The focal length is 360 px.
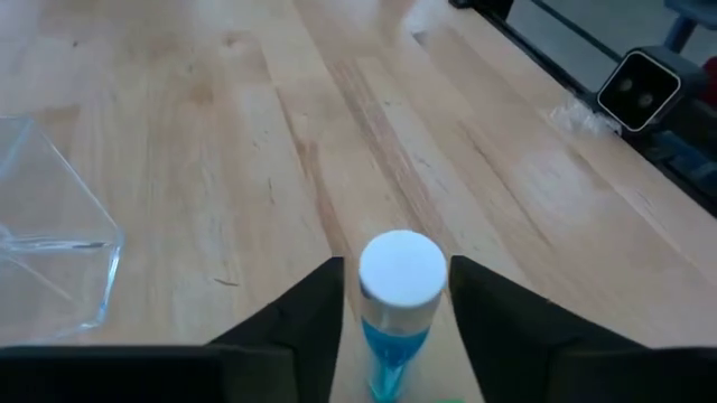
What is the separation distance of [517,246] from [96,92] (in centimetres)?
31.4

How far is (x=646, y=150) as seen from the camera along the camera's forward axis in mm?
254

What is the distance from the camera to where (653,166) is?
9.89 inches

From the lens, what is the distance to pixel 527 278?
0.193 meters

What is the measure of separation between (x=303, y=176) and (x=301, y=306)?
163mm

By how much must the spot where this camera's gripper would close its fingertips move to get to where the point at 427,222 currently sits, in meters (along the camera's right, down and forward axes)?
(0.028, -0.009, 0.103)

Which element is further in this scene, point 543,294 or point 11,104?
point 11,104

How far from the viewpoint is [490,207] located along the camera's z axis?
0.727 ft

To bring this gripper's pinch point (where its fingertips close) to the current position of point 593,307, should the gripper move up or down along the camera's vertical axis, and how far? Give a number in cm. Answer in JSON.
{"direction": "down", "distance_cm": 3.4}

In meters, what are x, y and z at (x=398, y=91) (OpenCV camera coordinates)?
(0.029, -0.091, 0.289)

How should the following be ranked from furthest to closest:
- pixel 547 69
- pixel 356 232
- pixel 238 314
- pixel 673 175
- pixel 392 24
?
1. pixel 392 24
2. pixel 547 69
3. pixel 673 175
4. pixel 356 232
5. pixel 238 314

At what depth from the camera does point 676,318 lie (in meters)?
0.183

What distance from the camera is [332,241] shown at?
0.660ft

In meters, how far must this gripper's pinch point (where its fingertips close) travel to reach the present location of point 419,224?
0.105

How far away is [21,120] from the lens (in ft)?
0.811

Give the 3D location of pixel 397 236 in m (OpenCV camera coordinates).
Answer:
(0.010, 0.009, 0.100)

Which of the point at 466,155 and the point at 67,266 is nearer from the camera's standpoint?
the point at 67,266

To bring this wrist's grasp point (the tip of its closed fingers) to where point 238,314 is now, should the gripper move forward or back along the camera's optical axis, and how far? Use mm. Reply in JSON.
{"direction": "forward", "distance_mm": 64}

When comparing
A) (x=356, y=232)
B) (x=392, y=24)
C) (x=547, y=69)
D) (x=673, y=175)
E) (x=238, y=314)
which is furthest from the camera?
(x=392, y=24)

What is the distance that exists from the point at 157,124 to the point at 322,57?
0.144m

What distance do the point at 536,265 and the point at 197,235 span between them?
18.7cm

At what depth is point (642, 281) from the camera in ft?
0.641

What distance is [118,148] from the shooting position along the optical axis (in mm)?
236

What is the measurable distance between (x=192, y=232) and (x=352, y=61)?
0.654 ft

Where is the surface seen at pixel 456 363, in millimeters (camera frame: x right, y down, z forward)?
(43, 72, 165)

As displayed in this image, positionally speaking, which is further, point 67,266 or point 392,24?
point 392,24

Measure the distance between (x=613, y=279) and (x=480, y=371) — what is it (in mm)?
155
